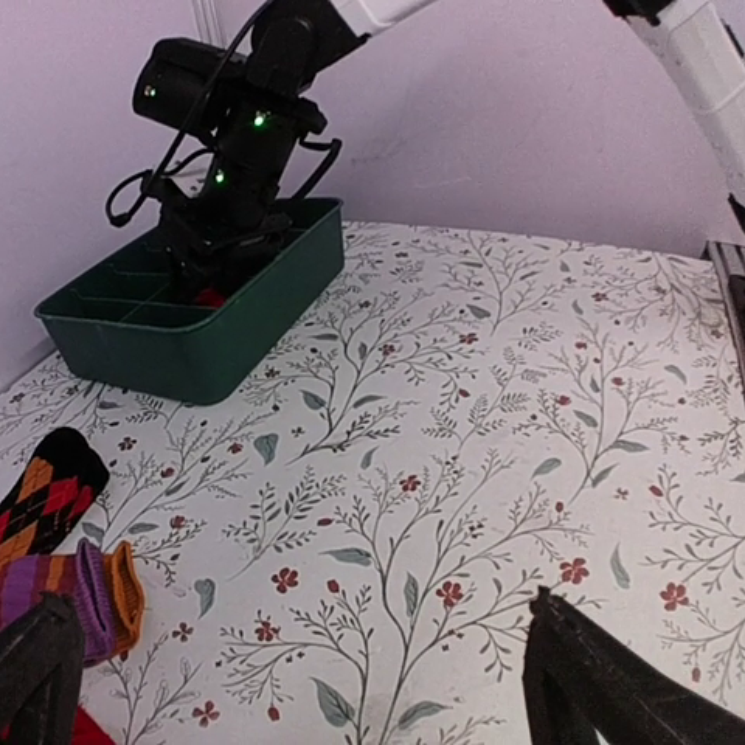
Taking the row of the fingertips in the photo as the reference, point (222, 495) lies above it.
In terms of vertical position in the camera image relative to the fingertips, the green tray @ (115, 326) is further up.
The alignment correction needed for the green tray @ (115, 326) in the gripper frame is 0.153 m to the left and 0.064 m down.
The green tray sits 0.418 m from the camera.
